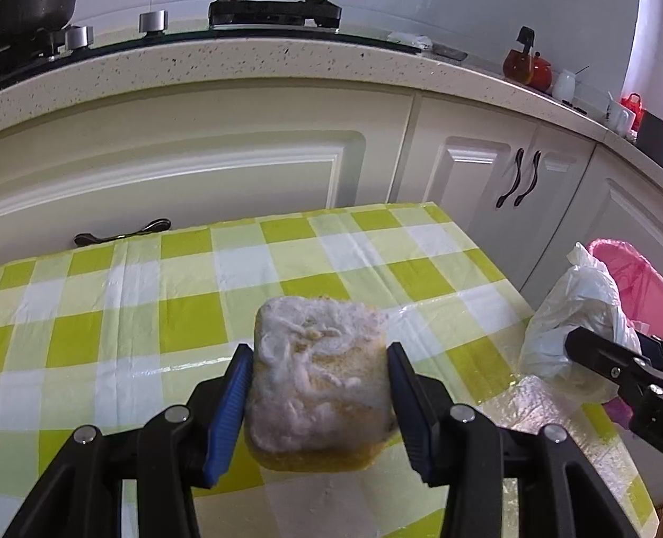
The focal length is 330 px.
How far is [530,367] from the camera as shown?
0.164m

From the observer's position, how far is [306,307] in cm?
12.1

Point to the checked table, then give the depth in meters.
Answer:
(84, 315), 0.234 meters

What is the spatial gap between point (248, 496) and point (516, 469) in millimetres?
165

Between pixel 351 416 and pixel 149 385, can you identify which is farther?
pixel 149 385

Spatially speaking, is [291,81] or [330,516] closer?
[330,516]

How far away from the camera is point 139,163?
0.971 ft

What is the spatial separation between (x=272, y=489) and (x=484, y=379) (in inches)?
7.50

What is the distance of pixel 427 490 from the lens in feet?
0.576

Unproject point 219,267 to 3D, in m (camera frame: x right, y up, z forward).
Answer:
(-0.108, 0.001, 0.304)

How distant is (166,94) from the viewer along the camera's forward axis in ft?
0.831

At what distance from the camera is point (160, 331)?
240mm

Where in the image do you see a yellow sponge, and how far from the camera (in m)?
(318, 394), 0.099 m

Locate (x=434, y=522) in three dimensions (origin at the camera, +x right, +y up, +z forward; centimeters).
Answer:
(6.9, -16.4, 15.8)

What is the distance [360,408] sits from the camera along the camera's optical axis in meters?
0.098

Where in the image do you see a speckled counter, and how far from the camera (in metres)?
(215, 61), 0.236 metres

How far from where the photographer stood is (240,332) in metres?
0.254

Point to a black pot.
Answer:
(25,13)

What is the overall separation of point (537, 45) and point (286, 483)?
1347 millimetres

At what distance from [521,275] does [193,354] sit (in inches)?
35.48

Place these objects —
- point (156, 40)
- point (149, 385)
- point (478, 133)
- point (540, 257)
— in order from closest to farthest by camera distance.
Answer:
point (149, 385)
point (156, 40)
point (478, 133)
point (540, 257)
